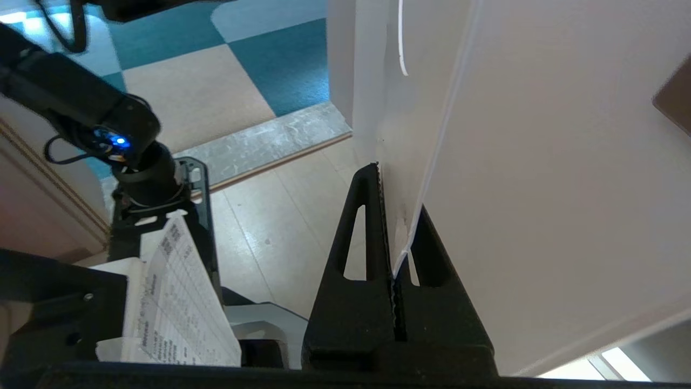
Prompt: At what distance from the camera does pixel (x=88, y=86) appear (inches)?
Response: Looks like 16.1 in.

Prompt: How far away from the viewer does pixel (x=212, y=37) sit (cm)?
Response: Depth: 191.9 cm.

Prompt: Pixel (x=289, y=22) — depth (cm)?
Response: 200.3 cm or so.

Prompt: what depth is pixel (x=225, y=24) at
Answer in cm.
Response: It's 200.1 cm away.

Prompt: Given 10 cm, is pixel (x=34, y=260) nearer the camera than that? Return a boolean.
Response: false

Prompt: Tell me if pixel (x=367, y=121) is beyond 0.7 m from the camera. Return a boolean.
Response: true

